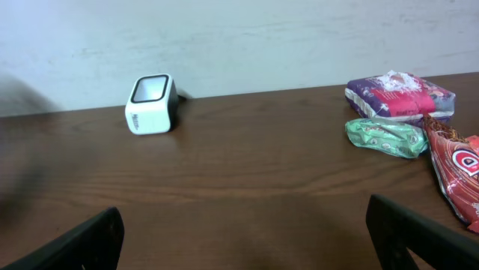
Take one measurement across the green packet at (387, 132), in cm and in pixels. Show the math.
Physical size ≈ 4.6 cm
Opposite edges: (383, 151), (390, 120)
Apparent size = sqrt((390 - 383)^2 + (151 - 120)^2) = 32 px
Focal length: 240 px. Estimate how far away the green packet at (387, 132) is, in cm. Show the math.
Depth = focal length * physical size / apparent size = 240 * 4.6 / 32 = 34.5 cm
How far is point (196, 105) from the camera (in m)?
0.60
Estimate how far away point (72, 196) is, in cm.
37.0
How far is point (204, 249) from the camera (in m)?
0.27
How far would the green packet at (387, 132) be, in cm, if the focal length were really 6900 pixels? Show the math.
Depth = focal length * physical size / apparent size = 6900 * 4.6 / 32 = 991.9 cm
